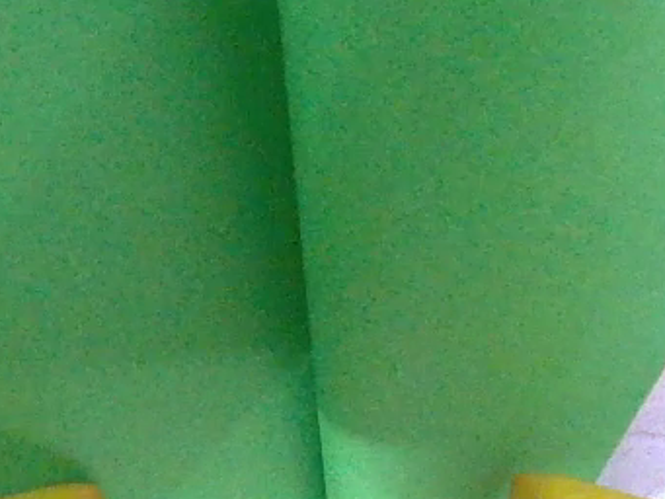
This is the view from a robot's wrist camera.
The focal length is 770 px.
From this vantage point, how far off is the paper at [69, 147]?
It's about 7.4 cm away.
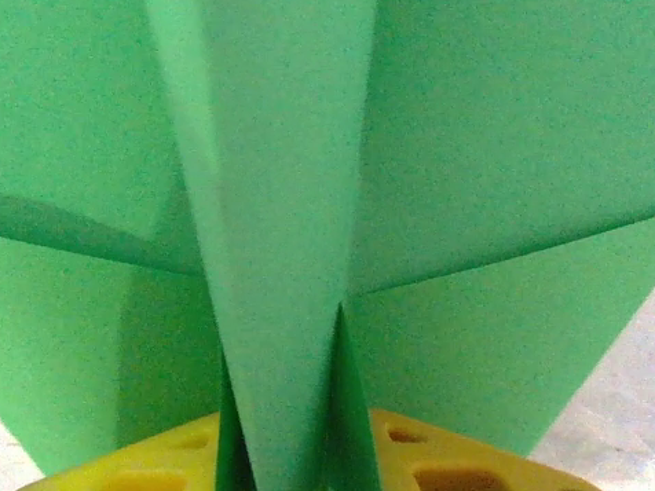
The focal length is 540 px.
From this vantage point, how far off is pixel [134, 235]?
It's about 8.3 cm away.
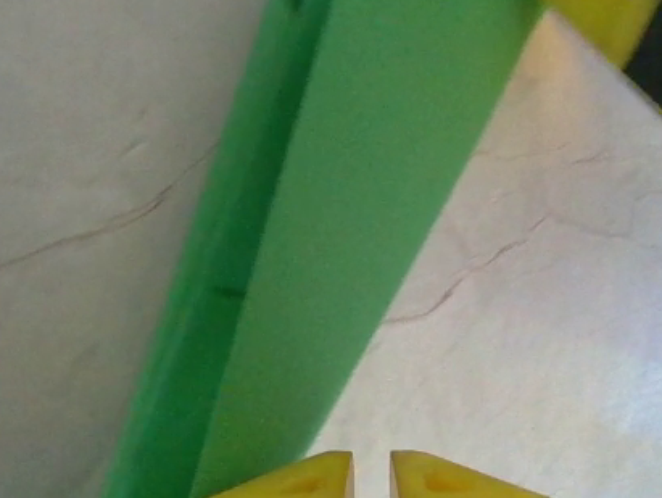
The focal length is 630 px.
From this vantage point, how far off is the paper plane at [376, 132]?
It's about 10.2 cm away.
